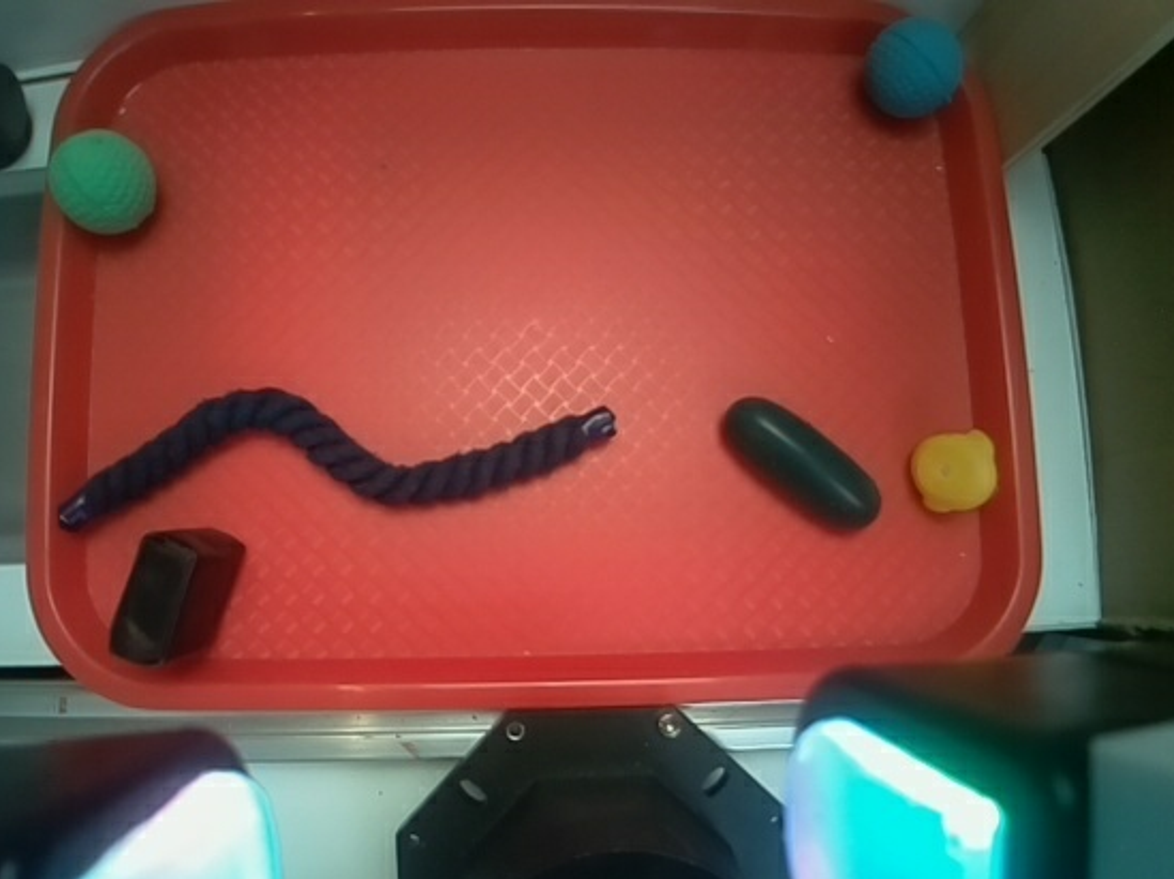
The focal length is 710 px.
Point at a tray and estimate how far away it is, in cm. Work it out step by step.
Position in the image: (531, 257)
Edges: (35, 355), (1023, 355)
Apparent span = 1023 - 35 = 988 px
Real span ≈ 41.5 cm
Depth = focal length * real span / apparent span = 710 * 41.5 / 988 = 29.8 cm
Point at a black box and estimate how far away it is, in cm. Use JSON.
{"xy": [176, 591], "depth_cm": 24.5}
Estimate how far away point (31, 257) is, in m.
0.301
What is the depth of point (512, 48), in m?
0.306
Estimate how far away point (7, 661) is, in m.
0.287
